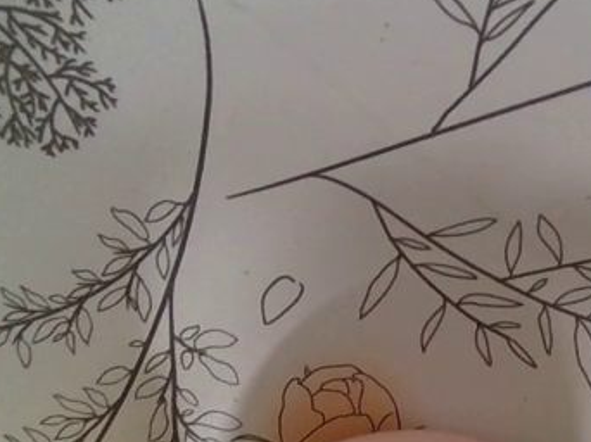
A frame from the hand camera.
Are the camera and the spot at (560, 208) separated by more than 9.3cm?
No
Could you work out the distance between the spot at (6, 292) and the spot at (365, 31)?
5.3cm
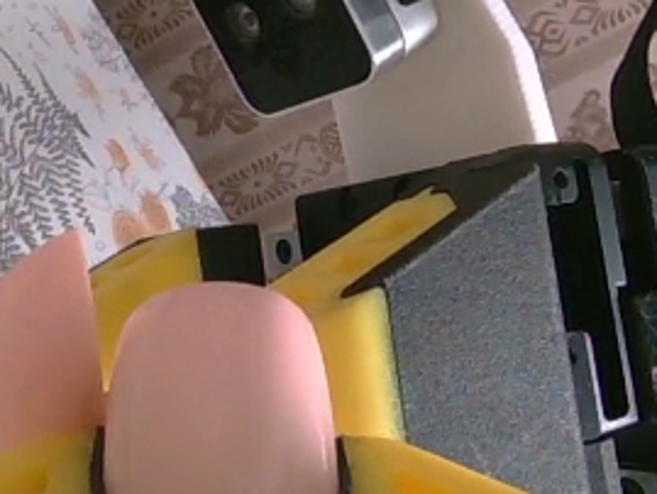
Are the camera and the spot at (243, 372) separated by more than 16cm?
No
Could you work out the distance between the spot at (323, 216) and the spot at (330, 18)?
4.0cm
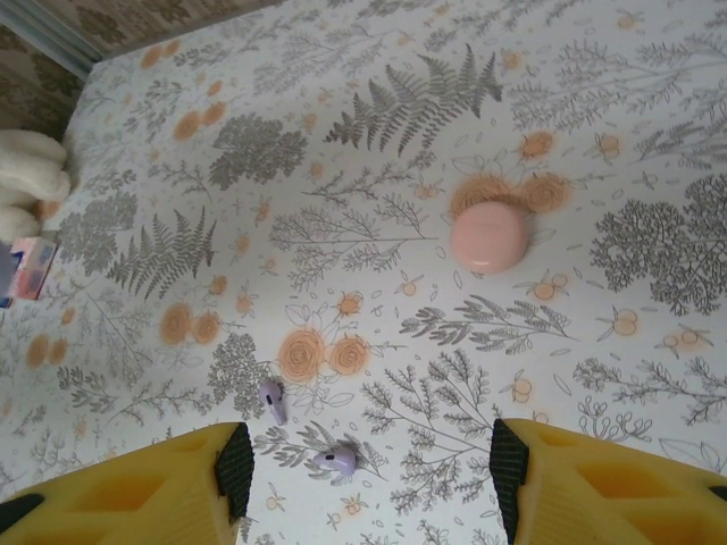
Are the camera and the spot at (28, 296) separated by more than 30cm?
Yes
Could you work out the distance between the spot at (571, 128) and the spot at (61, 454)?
52.6cm
